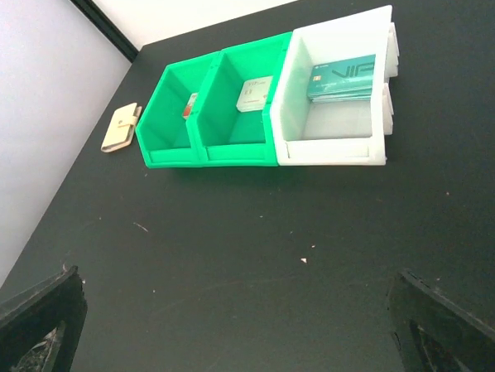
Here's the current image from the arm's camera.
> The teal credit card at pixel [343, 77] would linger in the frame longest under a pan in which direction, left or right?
right
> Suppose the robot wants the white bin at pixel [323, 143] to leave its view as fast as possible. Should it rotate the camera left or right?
left
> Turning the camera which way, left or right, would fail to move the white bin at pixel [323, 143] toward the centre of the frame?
left
